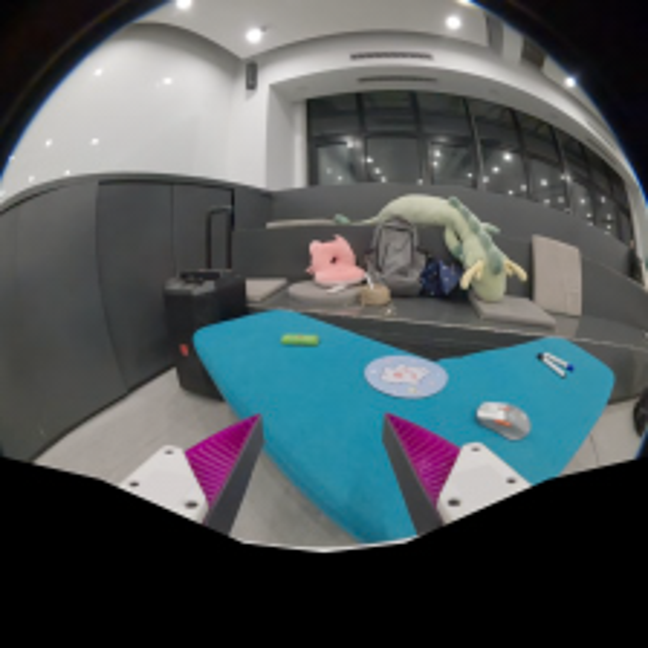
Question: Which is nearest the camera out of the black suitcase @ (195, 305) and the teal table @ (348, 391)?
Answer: That would be the teal table.

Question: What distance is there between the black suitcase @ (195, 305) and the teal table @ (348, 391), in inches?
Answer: Somewhere around 28.0 in.

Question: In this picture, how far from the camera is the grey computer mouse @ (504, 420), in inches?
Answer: 13.3 in from the camera.

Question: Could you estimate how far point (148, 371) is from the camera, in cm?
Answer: About 116.5 cm.

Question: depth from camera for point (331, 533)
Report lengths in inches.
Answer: Roughly 21.1 in.

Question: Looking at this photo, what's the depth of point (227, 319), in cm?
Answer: The depth is 102.3 cm.

